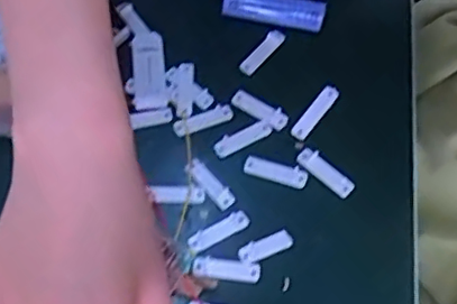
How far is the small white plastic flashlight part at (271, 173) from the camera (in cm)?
38.4
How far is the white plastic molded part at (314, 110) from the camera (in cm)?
39.3
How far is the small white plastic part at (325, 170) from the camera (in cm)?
38.0
